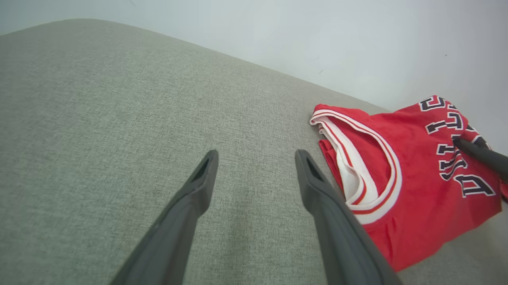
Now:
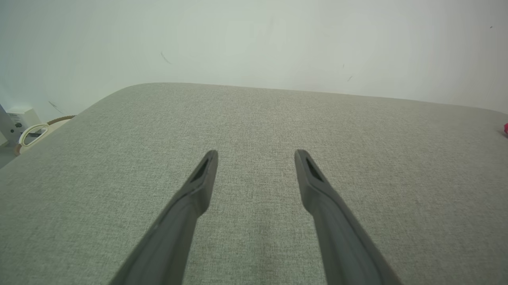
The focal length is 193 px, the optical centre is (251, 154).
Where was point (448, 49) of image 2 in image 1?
[403, 69]
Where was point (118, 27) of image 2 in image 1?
out of view
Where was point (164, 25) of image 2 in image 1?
out of view
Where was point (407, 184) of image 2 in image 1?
hidden
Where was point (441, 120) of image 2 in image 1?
hidden
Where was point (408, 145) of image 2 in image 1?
hidden
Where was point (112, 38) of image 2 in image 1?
out of view
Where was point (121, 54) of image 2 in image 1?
out of view
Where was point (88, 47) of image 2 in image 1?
out of view
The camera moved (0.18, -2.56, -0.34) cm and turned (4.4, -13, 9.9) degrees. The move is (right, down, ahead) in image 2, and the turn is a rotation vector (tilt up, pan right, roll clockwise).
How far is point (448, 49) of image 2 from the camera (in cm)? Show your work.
Same point in image 1: (403, 69)
Lens distortion: too large to triangulate
Estimated depth ≈ 48.6 cm
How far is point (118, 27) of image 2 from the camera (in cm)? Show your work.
Same point in image 1: out of view, so can't triangulate
Estimated depth ≈ 46.9 cm
